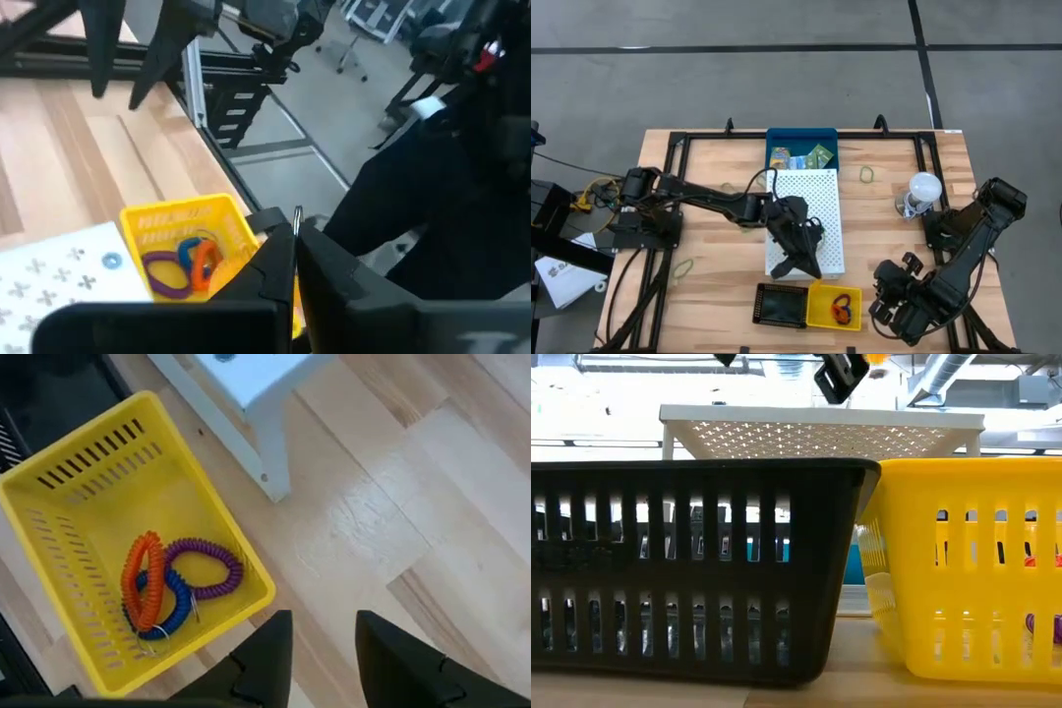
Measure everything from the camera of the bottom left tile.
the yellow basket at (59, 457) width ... 11.3 cm.
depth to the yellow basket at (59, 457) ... 23.2 cm.
